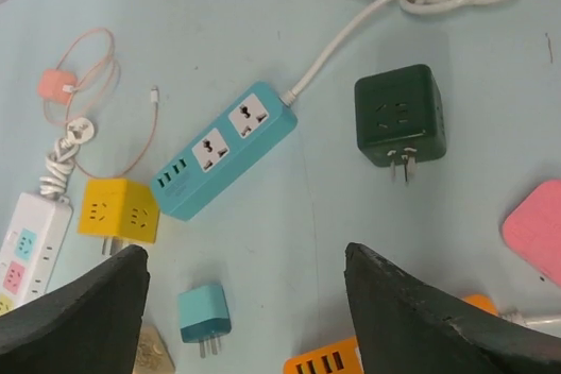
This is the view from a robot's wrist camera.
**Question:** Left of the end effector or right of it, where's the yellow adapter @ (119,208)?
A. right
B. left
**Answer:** B

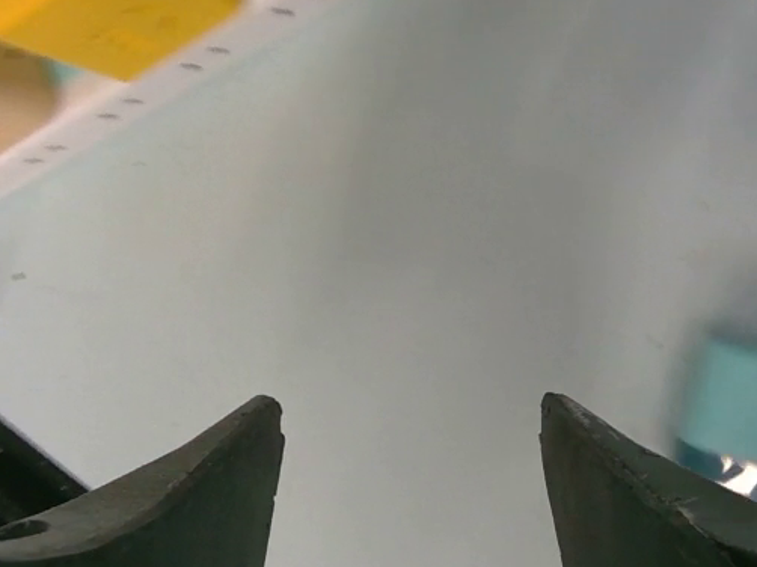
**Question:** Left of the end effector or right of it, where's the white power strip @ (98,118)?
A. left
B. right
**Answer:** A

